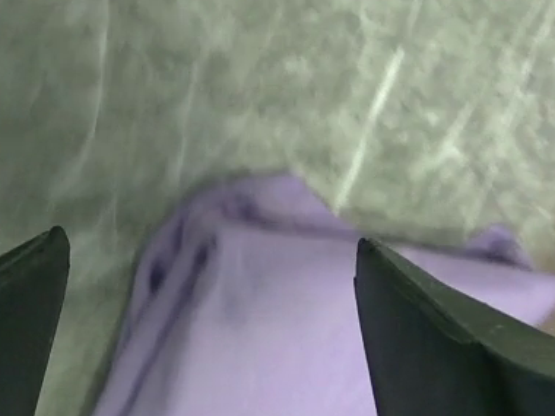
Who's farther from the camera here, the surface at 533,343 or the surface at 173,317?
The surface at 173,317.

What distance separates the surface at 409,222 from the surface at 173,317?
Approximately 141mm.

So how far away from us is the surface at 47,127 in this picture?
Approximately 168mm.

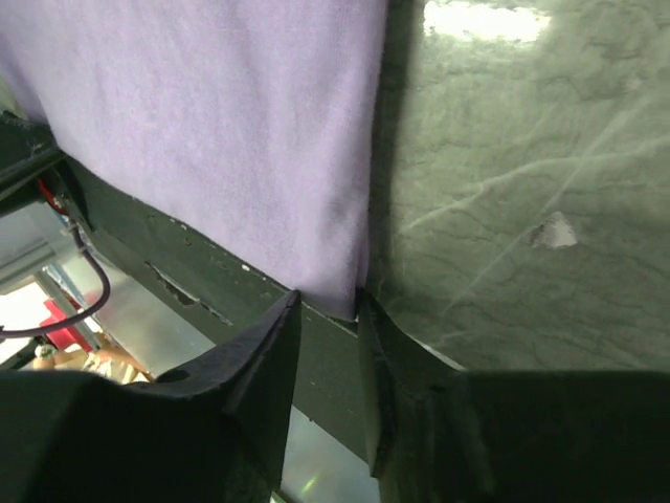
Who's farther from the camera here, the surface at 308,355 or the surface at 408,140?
The surface at 308,355.

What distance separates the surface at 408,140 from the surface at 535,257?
Approximately 40mm.

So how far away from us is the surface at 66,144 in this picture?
Approximately 262mm.

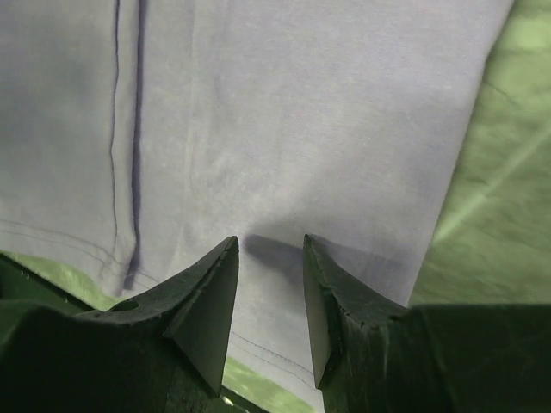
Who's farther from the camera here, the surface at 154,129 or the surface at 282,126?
The surface at 154,129.

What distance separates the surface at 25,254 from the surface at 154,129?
Approximately 161mm.

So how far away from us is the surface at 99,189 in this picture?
Approximately 194mm.

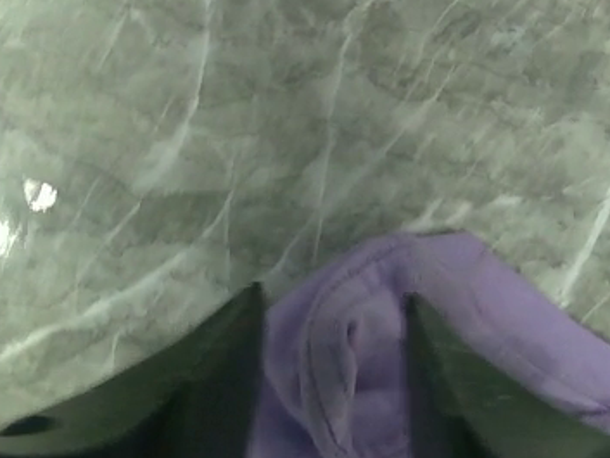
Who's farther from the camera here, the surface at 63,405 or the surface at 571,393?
The surface at 571,393.

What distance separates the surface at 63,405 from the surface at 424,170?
Approximately 115mm.

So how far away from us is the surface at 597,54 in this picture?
Approximately 177mm.

